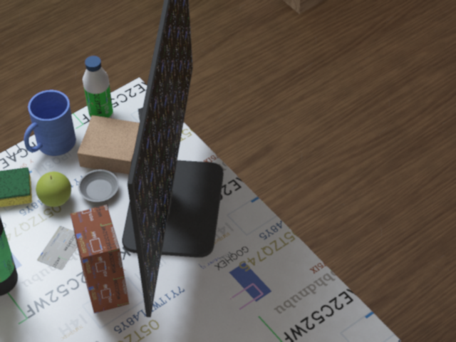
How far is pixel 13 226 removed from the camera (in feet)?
6.758

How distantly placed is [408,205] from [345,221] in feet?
0.564

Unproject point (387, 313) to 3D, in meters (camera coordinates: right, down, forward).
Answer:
(0.383, 0.342, 2.657)

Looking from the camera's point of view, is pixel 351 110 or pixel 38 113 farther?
pixel 351 110

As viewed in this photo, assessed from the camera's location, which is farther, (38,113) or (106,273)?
(38,113)

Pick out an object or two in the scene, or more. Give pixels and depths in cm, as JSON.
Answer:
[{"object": "box", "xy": [108, 144], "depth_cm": 212.5}]

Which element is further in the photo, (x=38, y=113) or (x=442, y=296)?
(x=442, y=296)

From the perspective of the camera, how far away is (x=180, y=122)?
6.742 feet

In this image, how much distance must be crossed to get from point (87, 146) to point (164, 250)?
0.273m

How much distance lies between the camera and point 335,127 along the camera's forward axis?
303.0 cm

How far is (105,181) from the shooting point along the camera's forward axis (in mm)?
2118

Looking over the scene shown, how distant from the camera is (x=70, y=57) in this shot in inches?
126.78

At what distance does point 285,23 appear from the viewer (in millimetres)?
3292

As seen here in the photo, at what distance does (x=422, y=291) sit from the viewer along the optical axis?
8.836 ft

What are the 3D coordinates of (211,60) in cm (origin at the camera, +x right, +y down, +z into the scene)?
(-4.6, -31.9, 320.0)

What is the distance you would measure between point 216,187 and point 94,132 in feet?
0.874

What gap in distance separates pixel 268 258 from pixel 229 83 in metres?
1.212

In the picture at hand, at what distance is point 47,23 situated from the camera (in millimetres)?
3311
